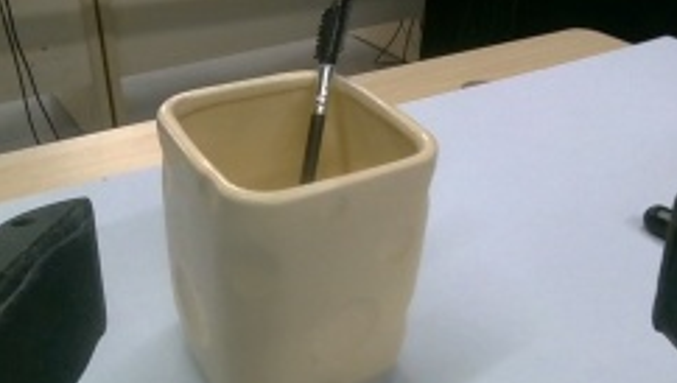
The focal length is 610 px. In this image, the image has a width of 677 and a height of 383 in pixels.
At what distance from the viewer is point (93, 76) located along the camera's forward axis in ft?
4.683

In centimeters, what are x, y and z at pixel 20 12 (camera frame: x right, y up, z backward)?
(-67.3, 37.9, -125.3)

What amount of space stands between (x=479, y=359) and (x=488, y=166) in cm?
17.1

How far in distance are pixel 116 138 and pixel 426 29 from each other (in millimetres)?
1187

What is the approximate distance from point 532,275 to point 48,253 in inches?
11.13

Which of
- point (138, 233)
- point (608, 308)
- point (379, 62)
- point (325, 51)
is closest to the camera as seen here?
point (325, 51)

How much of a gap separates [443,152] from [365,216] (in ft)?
0.784

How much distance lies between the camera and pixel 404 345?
0.906ft

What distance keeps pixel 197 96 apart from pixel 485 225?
19.8cm

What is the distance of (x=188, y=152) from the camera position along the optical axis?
19.0 cm

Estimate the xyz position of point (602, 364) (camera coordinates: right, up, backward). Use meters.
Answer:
(0.117, -0.077, -0.274)

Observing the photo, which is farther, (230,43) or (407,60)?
(407,60)

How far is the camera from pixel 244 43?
5.429 ft

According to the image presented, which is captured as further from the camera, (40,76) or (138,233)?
(40,76)

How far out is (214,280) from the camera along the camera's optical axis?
0.197 meters

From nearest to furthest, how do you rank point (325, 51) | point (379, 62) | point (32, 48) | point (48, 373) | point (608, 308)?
1. point (48, 373)
2. point (325, 51)
3. point (608, 308)
4. point (32, 48)
5. point (379, 62)

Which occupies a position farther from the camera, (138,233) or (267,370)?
(138,233)

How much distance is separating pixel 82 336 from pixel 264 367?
5.30 inches

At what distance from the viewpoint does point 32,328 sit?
2.86 inches

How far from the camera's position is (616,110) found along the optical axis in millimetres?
496

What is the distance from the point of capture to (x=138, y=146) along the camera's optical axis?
1.446ft

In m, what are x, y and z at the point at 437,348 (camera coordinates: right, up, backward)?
(0.044, -0.070, -0.275)

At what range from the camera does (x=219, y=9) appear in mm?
1558
